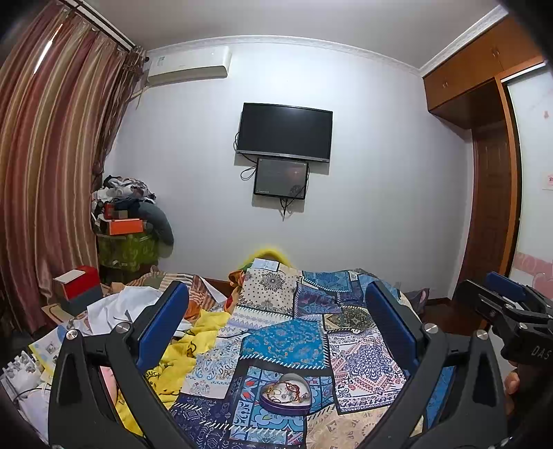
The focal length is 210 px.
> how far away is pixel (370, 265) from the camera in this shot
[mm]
About 1742 mm.
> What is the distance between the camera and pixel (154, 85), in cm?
About 158.2 cm.
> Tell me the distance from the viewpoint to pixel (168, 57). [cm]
About 139.2 cm.
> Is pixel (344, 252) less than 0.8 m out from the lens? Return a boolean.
False
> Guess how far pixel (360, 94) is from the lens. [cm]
About 155.9 cm.
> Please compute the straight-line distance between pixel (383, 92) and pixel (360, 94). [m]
About 0.271 m.
